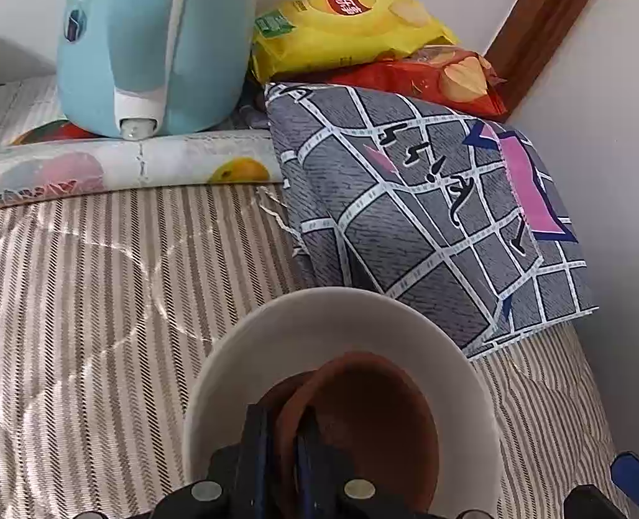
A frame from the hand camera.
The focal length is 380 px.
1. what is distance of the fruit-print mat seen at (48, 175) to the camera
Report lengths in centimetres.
17.5 cm
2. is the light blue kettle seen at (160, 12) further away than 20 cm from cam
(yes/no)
no
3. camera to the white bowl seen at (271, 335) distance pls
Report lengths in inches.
5.3 in
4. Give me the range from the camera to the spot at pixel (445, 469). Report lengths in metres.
0.136 m
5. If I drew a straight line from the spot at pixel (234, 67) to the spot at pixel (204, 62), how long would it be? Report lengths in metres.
0.031 m
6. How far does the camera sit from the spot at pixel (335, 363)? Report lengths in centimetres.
11.8 cm
